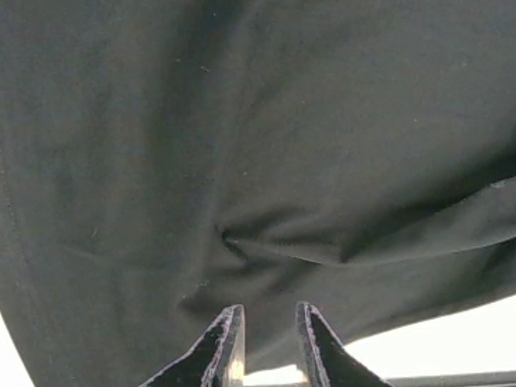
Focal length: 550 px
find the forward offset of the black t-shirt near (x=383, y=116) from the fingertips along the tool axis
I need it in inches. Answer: Still 5.8in.
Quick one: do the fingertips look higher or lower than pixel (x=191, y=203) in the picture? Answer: In the picture, the fingertips appear lower than pixel (x=191, y=203).
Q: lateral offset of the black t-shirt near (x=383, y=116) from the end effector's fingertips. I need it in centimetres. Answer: Looks like 5.7cm right.
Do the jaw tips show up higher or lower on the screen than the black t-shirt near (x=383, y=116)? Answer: The jaw tips are lower in the camera image.
